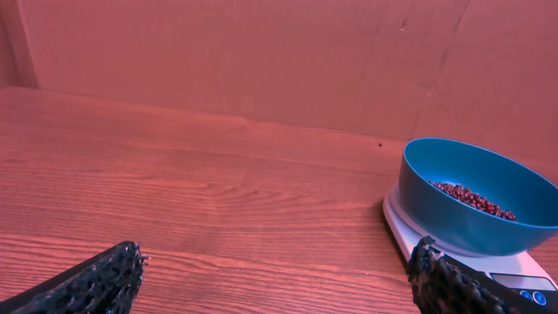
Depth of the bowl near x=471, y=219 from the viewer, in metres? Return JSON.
{"result_m": 0.261}
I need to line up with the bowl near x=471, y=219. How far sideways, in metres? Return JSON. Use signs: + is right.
{"right_m": 0.178}
